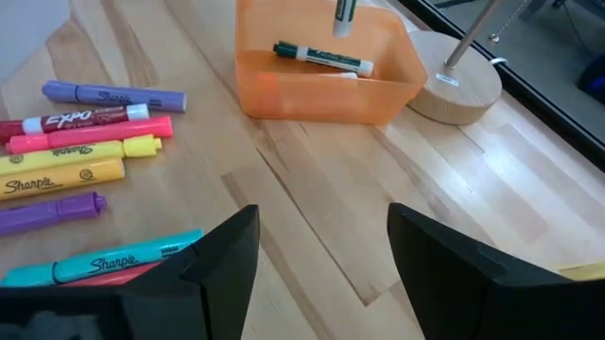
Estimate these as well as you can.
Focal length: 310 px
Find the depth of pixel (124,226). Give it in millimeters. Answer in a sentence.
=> From the look of it, pixel (124,226) is 233 millimetres from the camera.
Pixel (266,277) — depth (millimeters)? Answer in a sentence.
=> The image puts pixel (266,277) at a depth of 233 millimetres.
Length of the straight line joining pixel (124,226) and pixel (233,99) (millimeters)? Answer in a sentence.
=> The direct distance between pixel (124,226) and pixel (233,99) works out to 161 millimetres.
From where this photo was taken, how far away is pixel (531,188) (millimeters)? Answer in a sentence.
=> The camera is separated from pixel (531,188) by 337 millimetres.
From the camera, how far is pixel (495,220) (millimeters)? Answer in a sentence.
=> The distance from the camera to pixel (495,220) comes out to 303 millimetres.
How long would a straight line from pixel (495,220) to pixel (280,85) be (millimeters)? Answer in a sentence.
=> Pixel (495,220) and pixel (280,85) are 249 millimetres apart.
